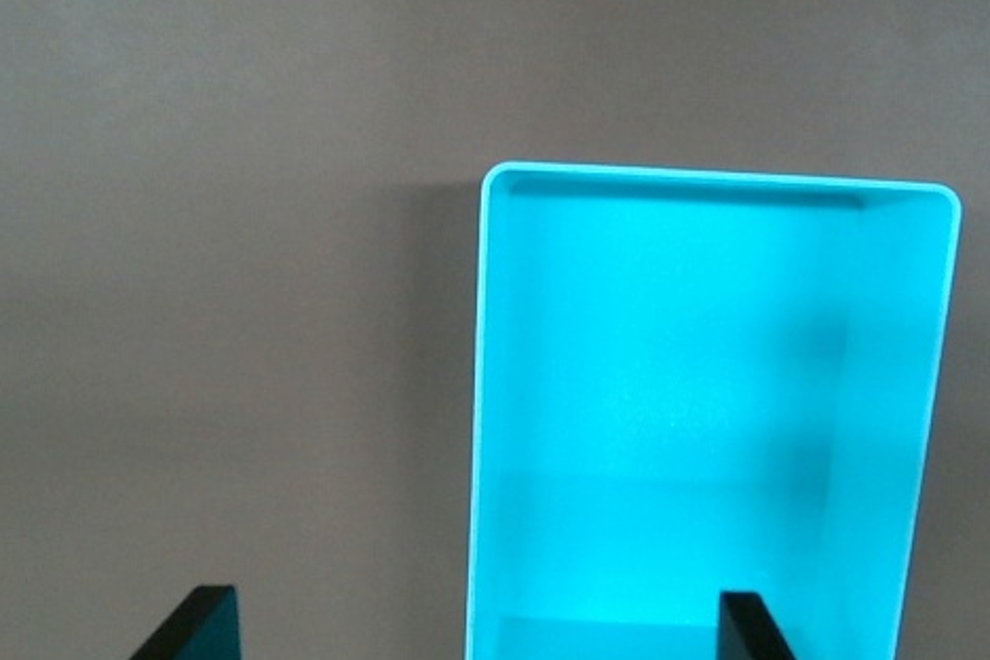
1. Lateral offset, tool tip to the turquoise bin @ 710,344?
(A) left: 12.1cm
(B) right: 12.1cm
B
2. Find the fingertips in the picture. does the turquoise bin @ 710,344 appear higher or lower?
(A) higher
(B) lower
A
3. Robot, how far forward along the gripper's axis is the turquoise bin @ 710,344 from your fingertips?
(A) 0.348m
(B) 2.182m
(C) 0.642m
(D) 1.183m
A
